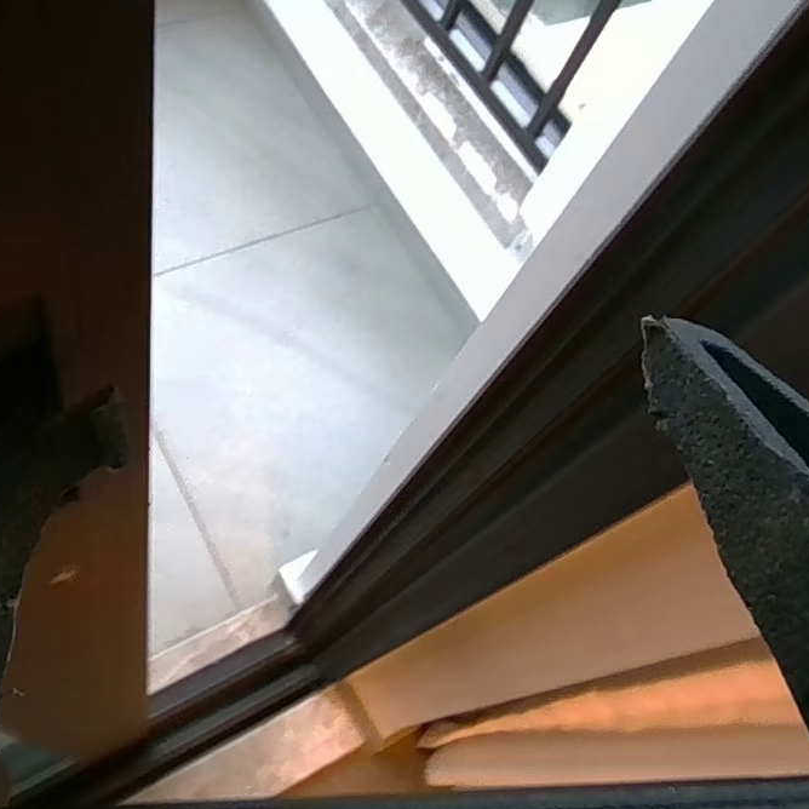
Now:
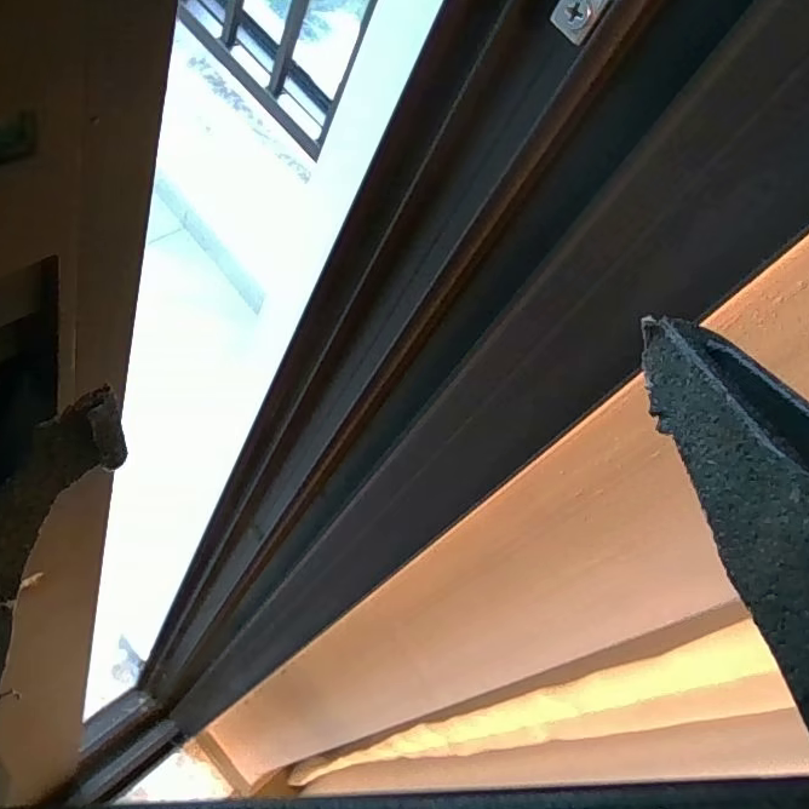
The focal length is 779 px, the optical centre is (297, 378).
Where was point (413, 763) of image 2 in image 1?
[566, 736]
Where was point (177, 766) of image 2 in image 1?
[311, 710]
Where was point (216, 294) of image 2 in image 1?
[398, 273]
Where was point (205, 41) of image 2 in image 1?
[424, 23]
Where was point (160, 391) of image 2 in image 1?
[336, 358]
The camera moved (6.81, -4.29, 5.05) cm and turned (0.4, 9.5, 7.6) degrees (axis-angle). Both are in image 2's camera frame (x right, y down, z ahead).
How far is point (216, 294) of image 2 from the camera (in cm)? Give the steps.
In image 1: (398, 273)
Lens distortion: small
Corrected for the turn = (398, 273) rotated by (-0.4, -9.5, -7.6) degrees = (254, 275)
Disparity in x = 254 - 216 = 38 px
Pixels from centre = 254 - 297 = -43 px
Depth = (focal length * move right - pixels from centre * move ahead) / disparity = (779 * 6.81 - (-43) * 5.05) / 38 = (5304.99 - (-217.15)) / 38 = 5522.14 / 38 = 145.3 cm
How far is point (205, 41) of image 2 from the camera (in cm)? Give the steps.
In image 1: (424, 23)
Lens distortion: small
Corrected for the turn = (424, 23) rotated by (-0.4, -9.5, -7.6) degrees = (247, 27)
Disparity in x = 247 - 205 = 42 px
Pixels from centre = 247 - 297 = -50 px
Depth = (focal length * move right - pixels from centre * move ahead) / disparity = (779 * 6.81 - (-50) * 5.05) / 42 = (5304.99 - (-252.5)) / 42 = 5557.49 / 42 = 132.3 cm
